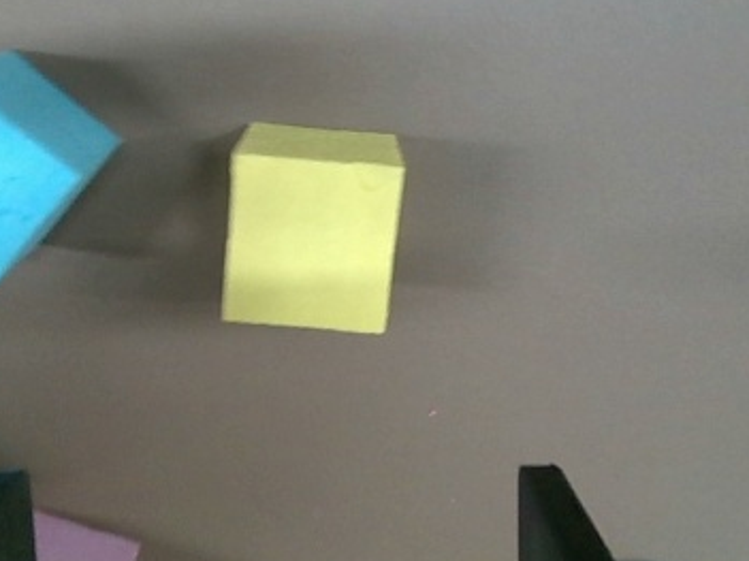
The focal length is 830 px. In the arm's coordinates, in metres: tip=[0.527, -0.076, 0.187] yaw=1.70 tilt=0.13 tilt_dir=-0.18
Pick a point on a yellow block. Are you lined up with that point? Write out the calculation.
Yellow block: at (314, 190)
Spot straight below the gripper: (312, 255)
Gap right in the picture ~ 0.001 m
Gap up in the picture ~ 0.024 m
Picture right, in the arm's axes = (cos(yaw), sin(yaw)) = (cos(1.70), sin(1.70)) = (-0.129, 0.992)
Picture up, in the arm's axes = (-sin(yaw), cos(yaw)) = (-0.992, -0.129)
Move = gap right * picture right + gap up * picture up = 0.001 * (-0.129, 0.992) + 0.024 * (-0.992, -0.129) = (-0.024, -0.002) m
Goal = tip + move = (0.527, -0.076) + (-0.024, -0.002) = (0.503, -0.078) m
Distance to move = sqrt((-0.024)**2 + (-0.002)**2) = 0.024 m
Lined up (within 0.02 m)? 0.024 >= 0.02, so no
